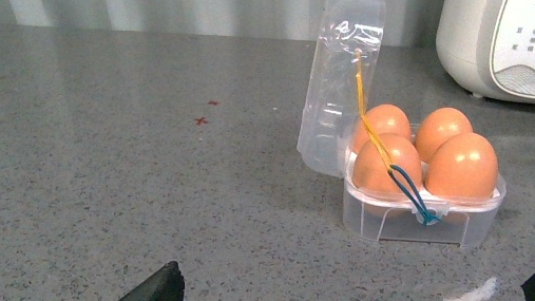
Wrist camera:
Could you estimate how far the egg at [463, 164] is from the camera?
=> approx. 9.6 in
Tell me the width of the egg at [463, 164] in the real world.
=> approx. 1.6 in
